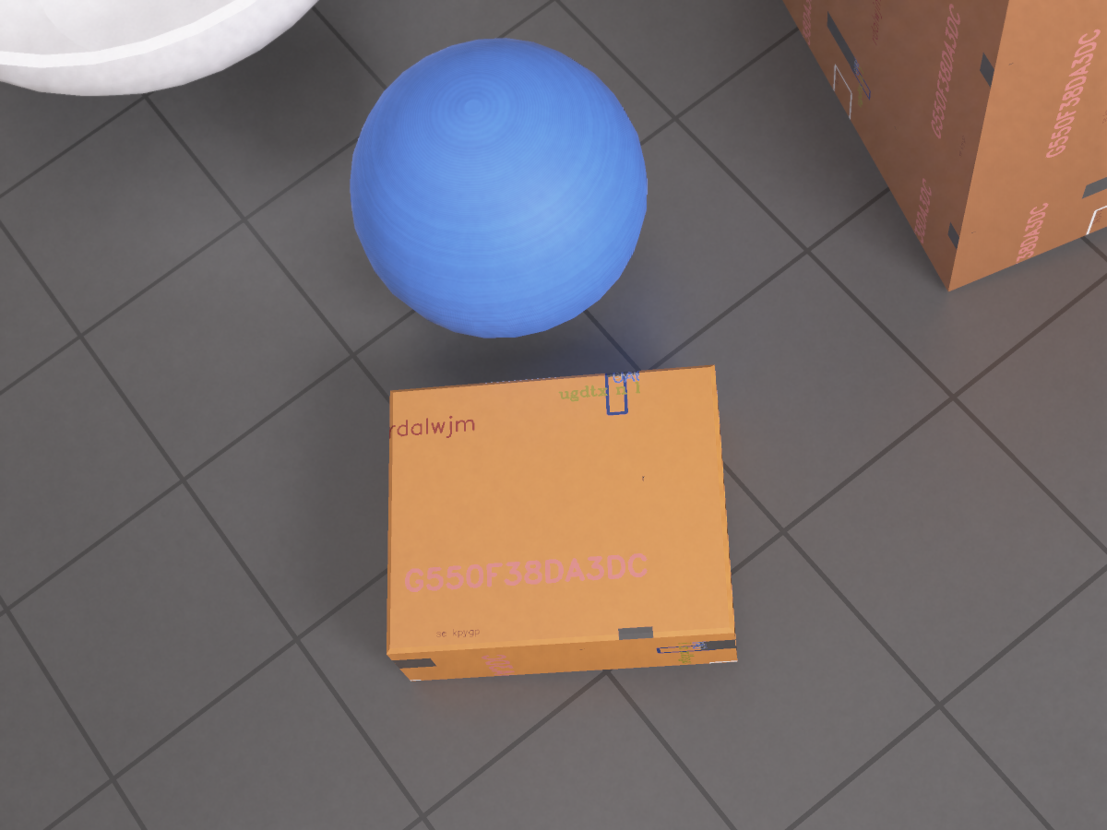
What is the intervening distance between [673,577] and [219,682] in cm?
9.2

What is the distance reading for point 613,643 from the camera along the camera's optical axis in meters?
0.278

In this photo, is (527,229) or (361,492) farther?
(361,492)

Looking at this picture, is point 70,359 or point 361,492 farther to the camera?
point 70,359

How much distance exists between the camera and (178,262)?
1.124 feet

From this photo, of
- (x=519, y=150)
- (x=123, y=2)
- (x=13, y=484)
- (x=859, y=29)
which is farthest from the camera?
(x=123, y=2)

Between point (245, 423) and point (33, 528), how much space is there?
1.87 inches

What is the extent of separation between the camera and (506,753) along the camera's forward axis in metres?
0.292

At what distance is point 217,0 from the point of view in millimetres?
364

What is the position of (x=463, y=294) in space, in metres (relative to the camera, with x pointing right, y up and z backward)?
(-0.016, 0.022, -0.288)

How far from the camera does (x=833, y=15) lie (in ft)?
1.036

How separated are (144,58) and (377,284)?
0.064 metres

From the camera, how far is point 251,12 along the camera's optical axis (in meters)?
0.315

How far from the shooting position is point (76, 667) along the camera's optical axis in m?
0.310

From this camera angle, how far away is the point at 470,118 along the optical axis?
0.915 feet

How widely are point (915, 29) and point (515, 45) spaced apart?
0.072 meters

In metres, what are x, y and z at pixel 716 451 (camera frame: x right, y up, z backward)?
(0.029, -0.007, -0.286)

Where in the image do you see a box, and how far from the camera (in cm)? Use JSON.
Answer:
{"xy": [558, 526], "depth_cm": 28.5}
